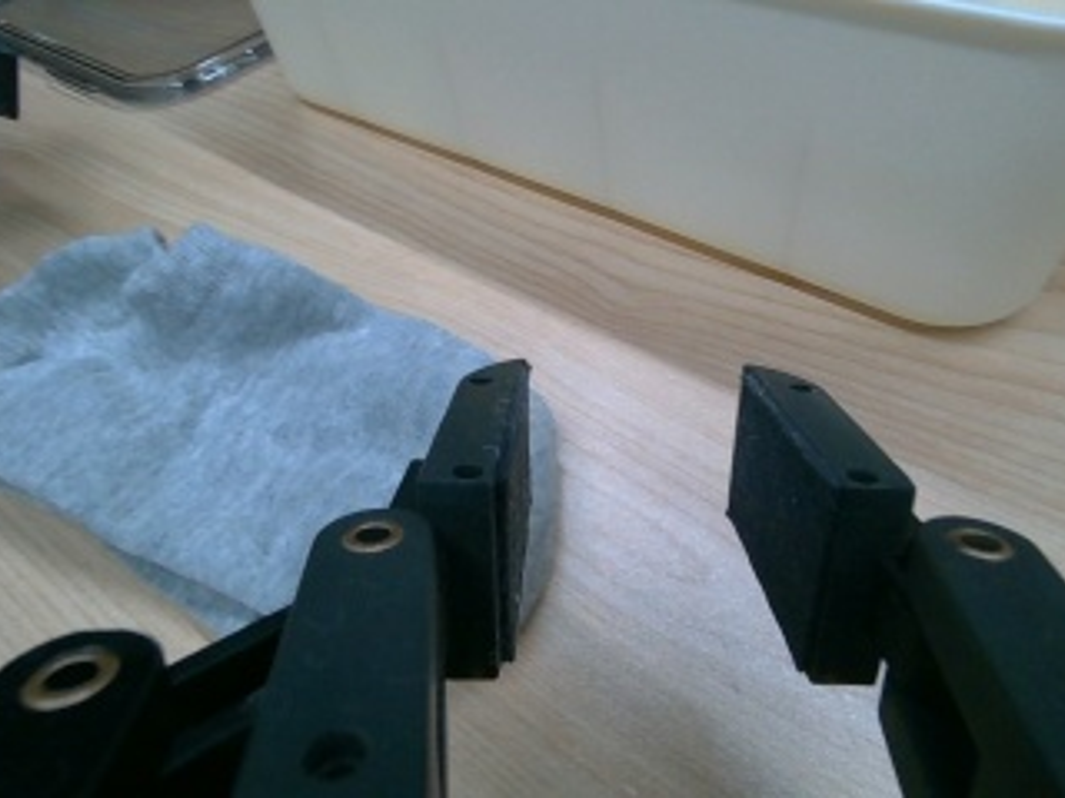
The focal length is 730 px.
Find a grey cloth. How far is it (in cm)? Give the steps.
Pixel: (178, 387)
Edges: (97, 534), (280, 257)
Size in the image = √((280 − 97)² + (534 − 257)²) = 332 px
Real size ≈ 7.1 cm
Depth = focal length × real size / size in the image = 730 × 7.1 / 332 = 15.6 cm
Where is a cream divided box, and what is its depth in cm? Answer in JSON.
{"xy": [873, 141], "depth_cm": 15.0}
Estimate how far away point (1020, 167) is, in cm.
13.8
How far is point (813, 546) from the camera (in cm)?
7.5
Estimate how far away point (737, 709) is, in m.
0.126
